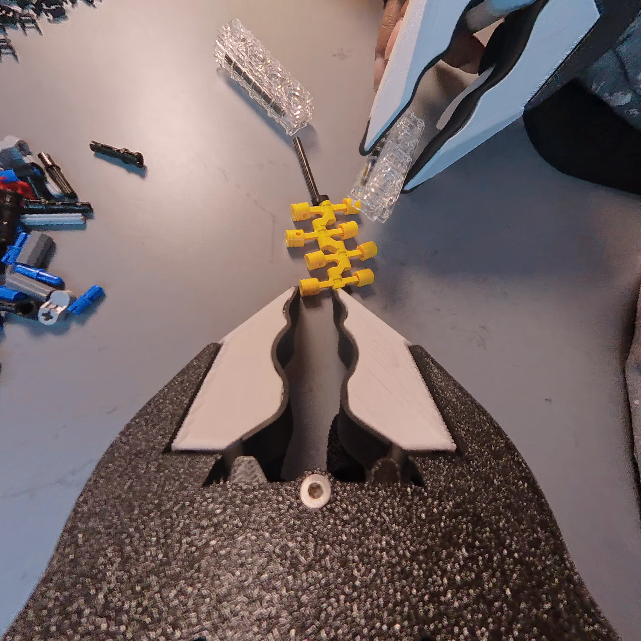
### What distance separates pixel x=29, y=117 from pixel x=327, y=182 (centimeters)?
about 16 centimeters

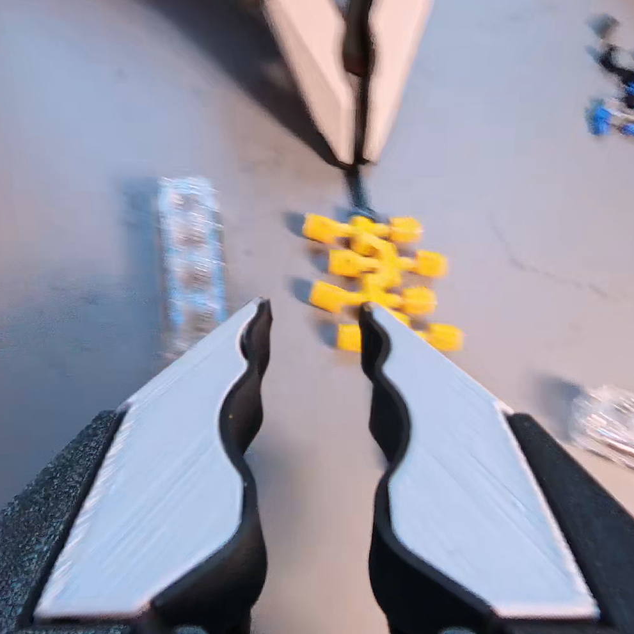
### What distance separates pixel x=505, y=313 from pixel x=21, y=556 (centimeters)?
about 19 centimeters

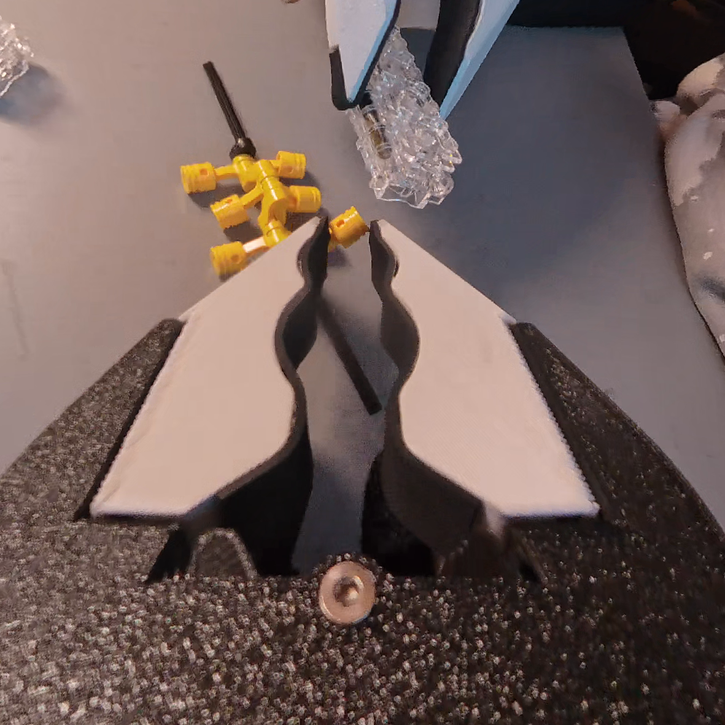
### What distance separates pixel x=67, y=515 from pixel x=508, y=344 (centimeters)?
about 7 centimeters

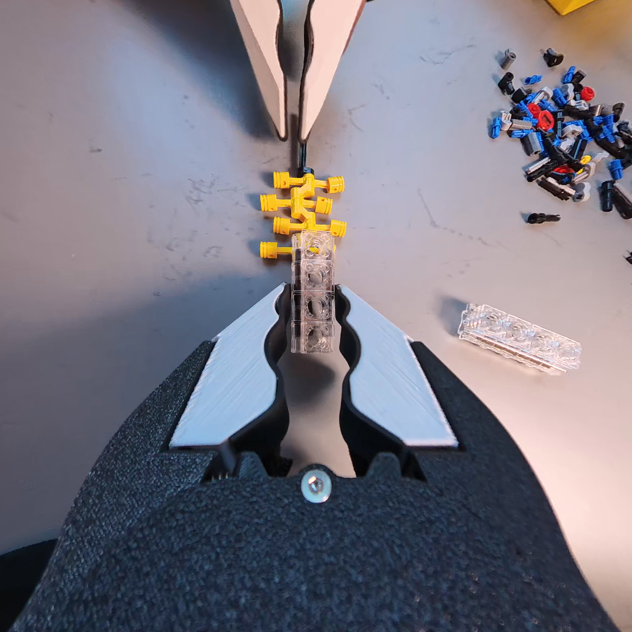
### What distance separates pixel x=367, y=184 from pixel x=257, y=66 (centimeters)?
about 9 centimeters

